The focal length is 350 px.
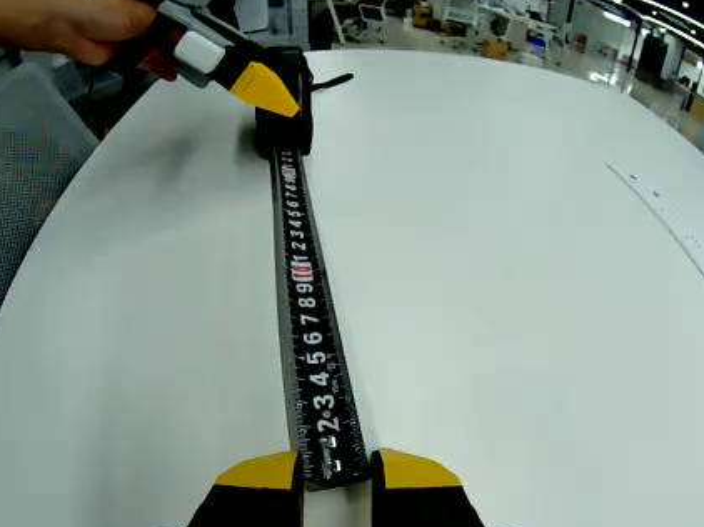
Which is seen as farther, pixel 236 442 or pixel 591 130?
pixel 591 130

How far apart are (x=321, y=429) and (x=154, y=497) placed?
0.259ft

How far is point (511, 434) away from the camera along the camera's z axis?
0.130 metres

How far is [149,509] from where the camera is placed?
0.099 meters

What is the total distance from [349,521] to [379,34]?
4.781 meters

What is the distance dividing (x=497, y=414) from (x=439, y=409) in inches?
1.08

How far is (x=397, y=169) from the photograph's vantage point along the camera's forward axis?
266mm

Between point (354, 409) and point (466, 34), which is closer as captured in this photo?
point (354, 409)

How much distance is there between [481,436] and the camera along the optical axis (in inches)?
5.11

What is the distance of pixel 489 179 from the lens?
0.871ft

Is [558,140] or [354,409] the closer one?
[354,409]

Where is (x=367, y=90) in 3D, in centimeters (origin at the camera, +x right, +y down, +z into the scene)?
(2.1, -21.2, 39.7)

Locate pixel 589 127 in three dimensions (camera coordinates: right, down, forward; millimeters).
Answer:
(342, -199, 398)

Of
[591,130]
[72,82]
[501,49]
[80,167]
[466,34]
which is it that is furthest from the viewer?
[466,34]

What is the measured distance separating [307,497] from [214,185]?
0.220 meters

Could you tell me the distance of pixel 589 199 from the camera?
0.856ft

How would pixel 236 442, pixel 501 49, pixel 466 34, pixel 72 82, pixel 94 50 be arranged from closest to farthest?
pixel 236 442
pixel 94 50
pixel 72 82
pixel 501 49
pixel 466 34

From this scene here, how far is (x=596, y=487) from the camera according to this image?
0.351ft

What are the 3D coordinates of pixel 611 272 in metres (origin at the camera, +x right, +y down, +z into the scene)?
(0.182, 0.004, 0.199)

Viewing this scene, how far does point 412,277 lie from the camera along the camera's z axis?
190mm

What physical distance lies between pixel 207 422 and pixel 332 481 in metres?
0.062

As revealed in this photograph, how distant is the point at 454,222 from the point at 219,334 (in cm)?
15.8

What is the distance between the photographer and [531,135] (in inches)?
13.40
